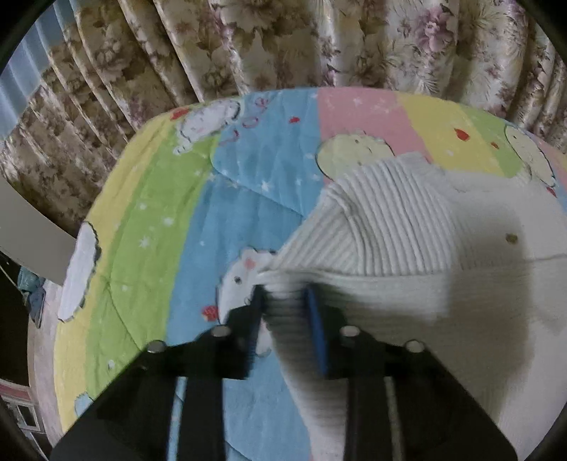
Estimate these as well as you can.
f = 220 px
Q: How far does the camera sit from the surface at <140, 377>, in meters? Round it.
A: About 0.05 m
Q: What depth does the camera see the surface at <267, 371> at, in meters? Round it.
A: About 0.11 m
Q: Tell me the distance between the camera and the surface at <392, 248>. (in meters) Round it.
A: About 0.13 m
Q: Please tell me whether the surface at <434, 109> or the surface at <283, 53> is farther from the camera.
A: The surface at <283, 53>
Q: In three-dimensional space, how far apart are the surface at <207, 177> and the surface at <118, 293>, in meters? Round it.
A: About 0.14 m
Q: i need the depth for the surface at <118, 293>
(in meters) Round it.
A: About 0.16 m
